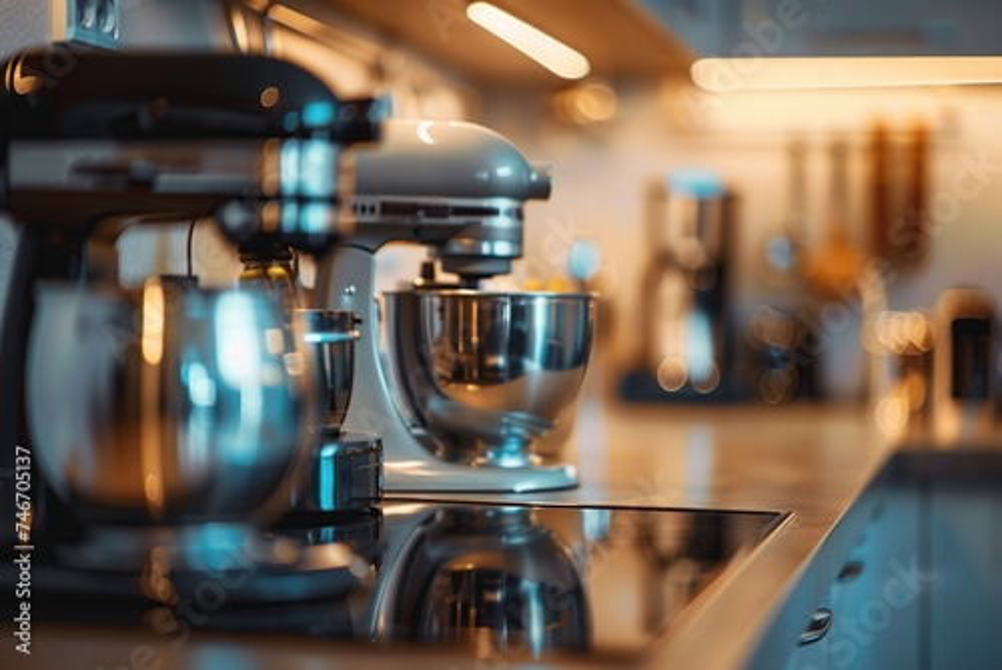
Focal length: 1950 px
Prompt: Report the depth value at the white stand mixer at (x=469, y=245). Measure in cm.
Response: 178.1 cm

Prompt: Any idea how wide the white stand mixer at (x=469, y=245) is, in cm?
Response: 24.8 cm

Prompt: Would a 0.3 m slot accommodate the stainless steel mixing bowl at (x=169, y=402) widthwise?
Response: yes

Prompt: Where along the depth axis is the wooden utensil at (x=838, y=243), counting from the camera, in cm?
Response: 345.6 cm

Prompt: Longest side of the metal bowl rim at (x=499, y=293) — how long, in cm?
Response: 20.3 cm

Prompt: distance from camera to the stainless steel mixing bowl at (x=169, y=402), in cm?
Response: 130.7 cm

